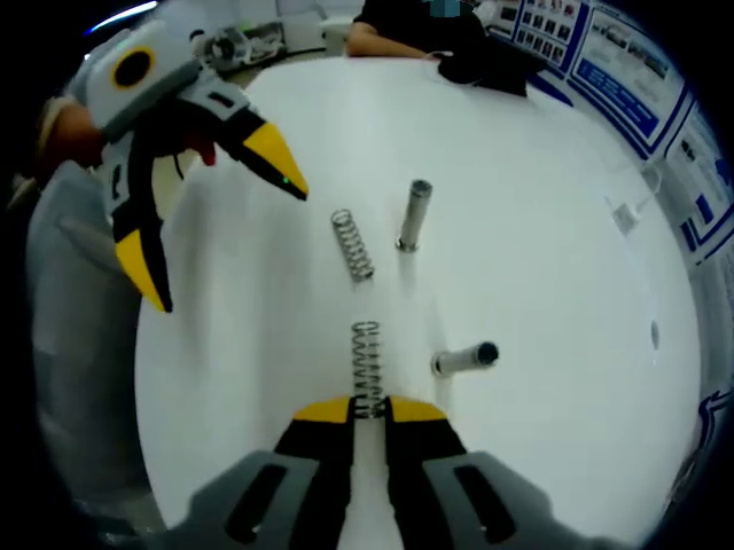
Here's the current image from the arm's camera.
**Question:** Give an estimate of the distance between the spot at (220, 180) and the pin at (465, 359). [inches]
**Answer:** 10.2

**Question:** Which sits in front relative to the camera, the spot at (224, 297) or the pin at (465, 359)?
**Answer:** pin at (465, 359)

**Question:** I want the depth gap: how far behind the spot at (293, 342) is the spot at (220, 180), in inches?
**Answer:** 2.2

**Question:** Depth reading at the spot at (537, 267), in inches?
**Answer:** 6.6

